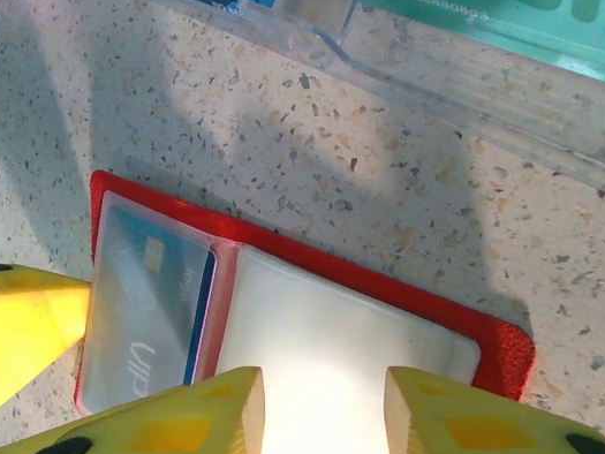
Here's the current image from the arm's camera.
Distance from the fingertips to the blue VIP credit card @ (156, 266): 8.6cm.
